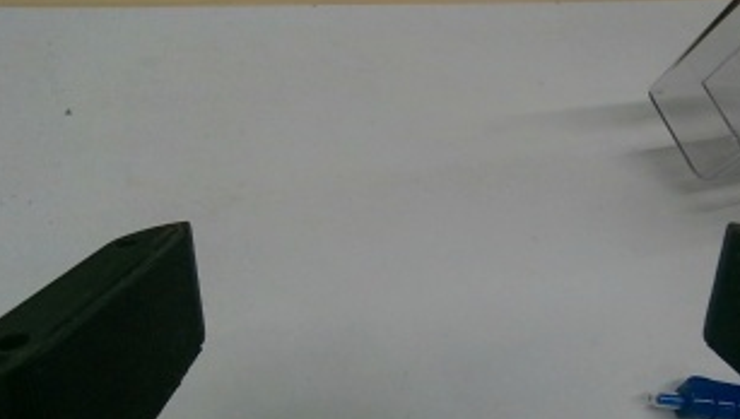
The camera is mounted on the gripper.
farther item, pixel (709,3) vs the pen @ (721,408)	Pixel (709,3)
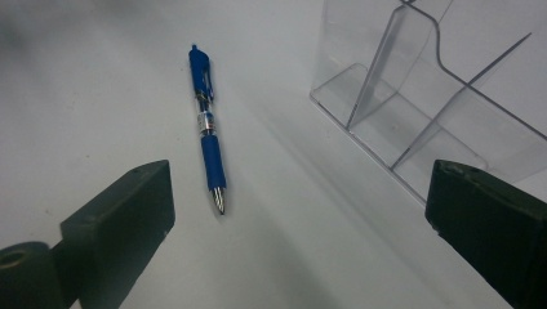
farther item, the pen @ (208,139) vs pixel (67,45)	Pixel (67,45)
